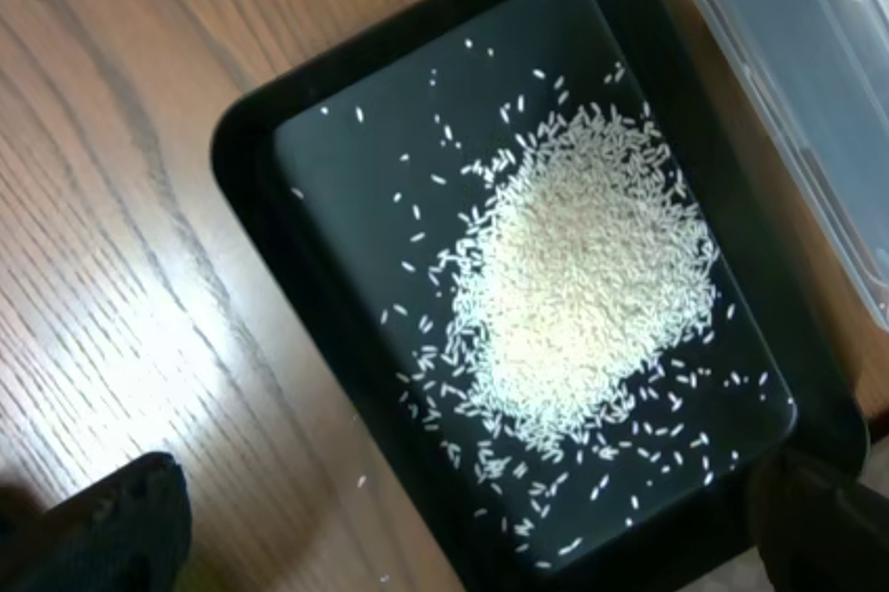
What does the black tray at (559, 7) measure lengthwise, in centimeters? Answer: approx. 29.0 centimeters
